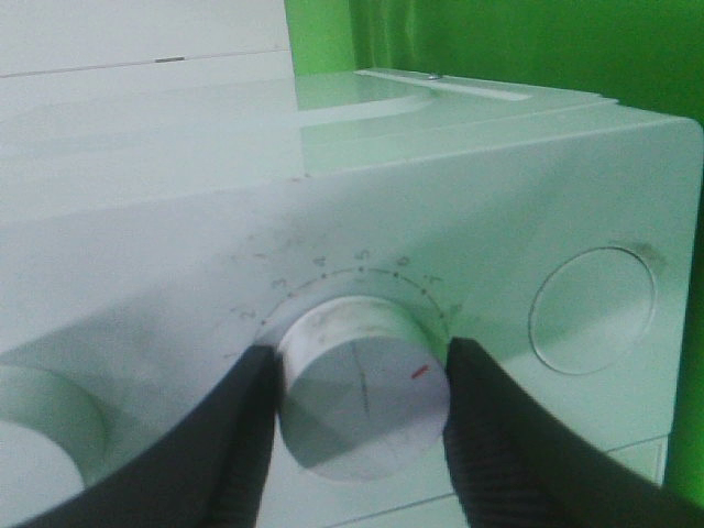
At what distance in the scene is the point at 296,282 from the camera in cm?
11.9

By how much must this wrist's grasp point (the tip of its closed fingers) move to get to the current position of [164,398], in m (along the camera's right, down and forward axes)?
(-0.041, 0.003, 0.001)

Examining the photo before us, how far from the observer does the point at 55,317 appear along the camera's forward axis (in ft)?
0.362

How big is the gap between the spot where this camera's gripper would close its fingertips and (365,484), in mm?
39

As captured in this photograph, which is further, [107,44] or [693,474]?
[107,44]

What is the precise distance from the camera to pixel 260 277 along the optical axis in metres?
0.117

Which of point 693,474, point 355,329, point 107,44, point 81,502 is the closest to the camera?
point 81,502

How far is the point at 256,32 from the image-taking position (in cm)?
86.9

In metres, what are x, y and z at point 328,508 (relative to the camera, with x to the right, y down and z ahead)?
(-0.006, 0.069, 0.144)

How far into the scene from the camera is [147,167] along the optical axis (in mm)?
133

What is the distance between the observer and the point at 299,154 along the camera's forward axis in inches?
5.28

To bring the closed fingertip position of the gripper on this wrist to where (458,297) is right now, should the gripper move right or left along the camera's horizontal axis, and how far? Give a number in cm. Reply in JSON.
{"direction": "right", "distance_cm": 2.4}

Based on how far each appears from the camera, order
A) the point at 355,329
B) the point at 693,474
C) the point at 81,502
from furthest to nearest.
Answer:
the point at 693,474 > the point at 355,329 > the point at 81,502

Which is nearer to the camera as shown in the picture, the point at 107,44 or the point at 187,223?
the point at 187,223

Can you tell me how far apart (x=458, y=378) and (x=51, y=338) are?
81 millimetres

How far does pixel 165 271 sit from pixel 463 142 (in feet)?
0.236

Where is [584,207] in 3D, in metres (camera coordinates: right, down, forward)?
(0.055, -0.009, 0.130)

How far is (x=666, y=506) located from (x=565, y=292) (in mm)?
73

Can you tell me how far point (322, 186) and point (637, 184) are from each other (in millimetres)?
76

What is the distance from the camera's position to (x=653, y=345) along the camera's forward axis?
0.484 ft

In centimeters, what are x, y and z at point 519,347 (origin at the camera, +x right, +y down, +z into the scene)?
(4.2, 2.6, 13.8)

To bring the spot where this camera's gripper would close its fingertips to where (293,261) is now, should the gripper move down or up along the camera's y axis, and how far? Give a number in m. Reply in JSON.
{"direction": "up", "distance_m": 0.028}

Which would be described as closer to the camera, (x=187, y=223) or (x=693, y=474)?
(x=187, y=223)

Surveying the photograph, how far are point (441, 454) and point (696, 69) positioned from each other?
128 millimetres

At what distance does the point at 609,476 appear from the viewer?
0.074 metres

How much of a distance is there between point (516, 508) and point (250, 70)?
88.5 centimetres

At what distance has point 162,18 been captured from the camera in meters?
0.825
